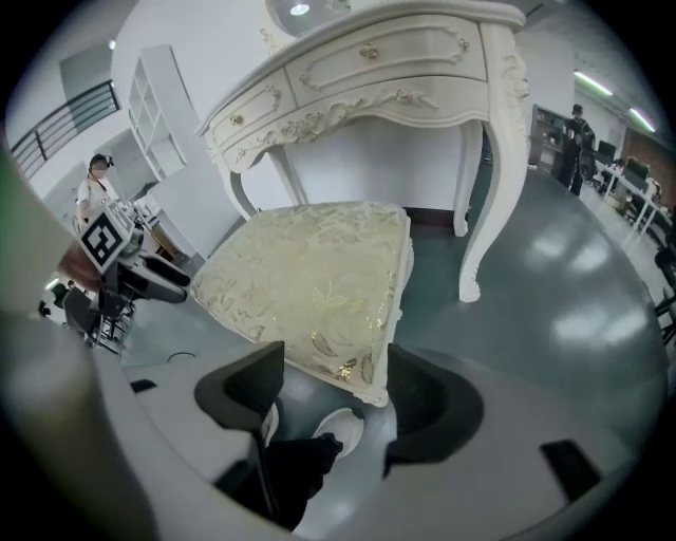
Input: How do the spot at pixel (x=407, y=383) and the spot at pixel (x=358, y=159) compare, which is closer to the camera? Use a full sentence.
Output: Looking at the spot at pixel (x=407, y=383) and the spot at pixel (x=358, y=159), what sits nearer the lens is the spot at pixel (x=407, y=383).
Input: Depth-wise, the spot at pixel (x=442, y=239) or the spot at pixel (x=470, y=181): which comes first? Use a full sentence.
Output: Comparing the spot at pixel (x=442, y=239) with the spot at pixel (x=470, y=181), the nearer to the camera is the spot at pixel (x=470, y=181).
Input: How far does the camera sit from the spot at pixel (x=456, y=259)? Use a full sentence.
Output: The range from the camera to the spot at pixel (x=456, y=259) is 61.7 centimetres.
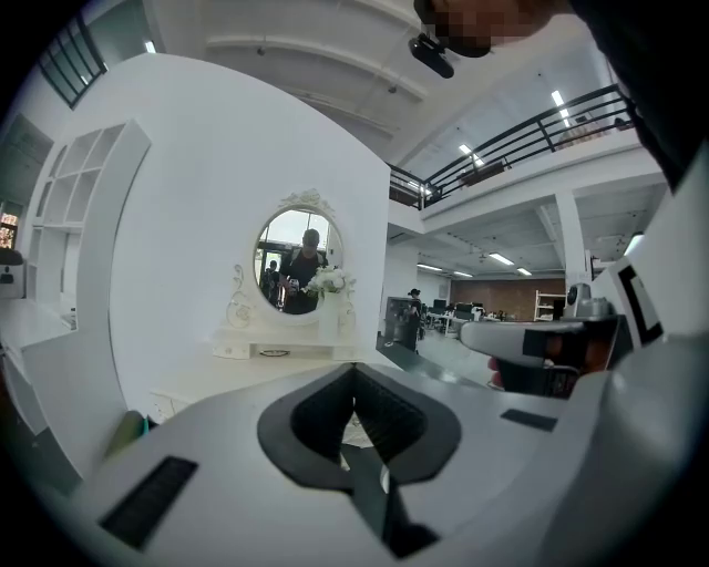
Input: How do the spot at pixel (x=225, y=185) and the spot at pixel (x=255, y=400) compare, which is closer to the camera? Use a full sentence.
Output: Looking at the spot at pixel (x=225, y=185) and the spot at pixel (x=255, y=400), what sits nearer the lens is the spot at pixel (x=255, y=400).
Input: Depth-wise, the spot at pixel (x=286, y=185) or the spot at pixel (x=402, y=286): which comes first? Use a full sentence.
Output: Comparing the spot at pixel (x=286, y=185) with the spot at pixel (x=402, y=286), the nearer to the camera is the spot at pixel (x=286, y=185).
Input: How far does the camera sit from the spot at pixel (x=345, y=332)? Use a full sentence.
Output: The range from the camera to the spot at pixel (x=345, y=332) is 87.4 centimetres.
